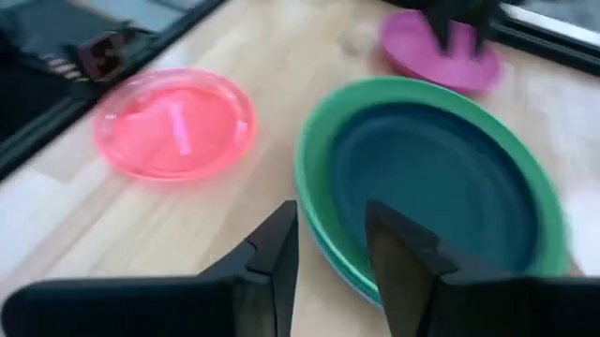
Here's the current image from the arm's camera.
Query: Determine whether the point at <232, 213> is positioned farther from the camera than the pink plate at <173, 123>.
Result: No.
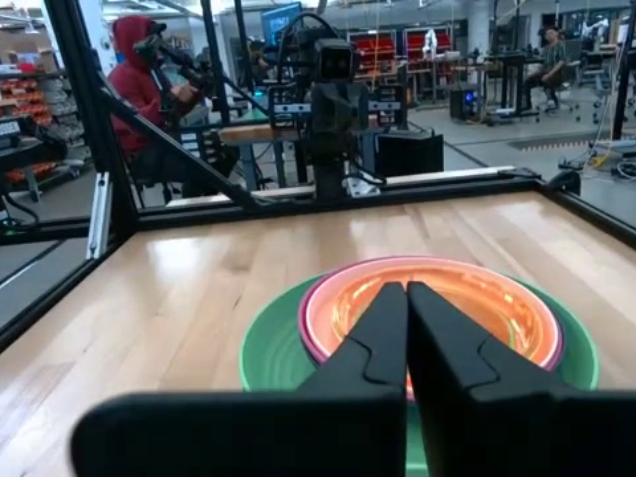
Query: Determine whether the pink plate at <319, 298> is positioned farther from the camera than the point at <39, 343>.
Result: No.
